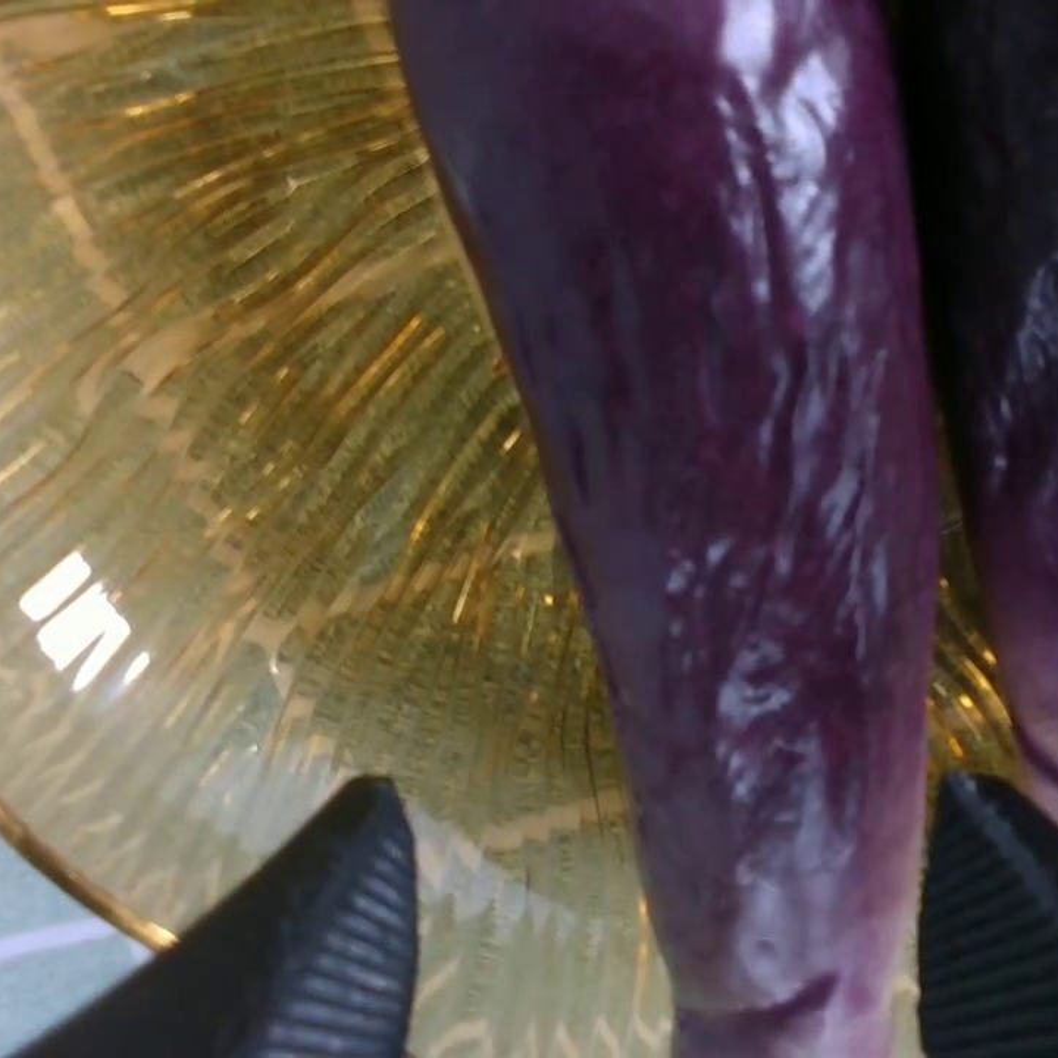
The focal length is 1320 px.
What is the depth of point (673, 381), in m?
0.113
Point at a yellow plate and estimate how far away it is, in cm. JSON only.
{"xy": [87, 306], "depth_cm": 15.9}
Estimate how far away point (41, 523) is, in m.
0.161
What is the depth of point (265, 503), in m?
0.173
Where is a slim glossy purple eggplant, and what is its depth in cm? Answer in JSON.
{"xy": [709, 512], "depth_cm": 11.8}
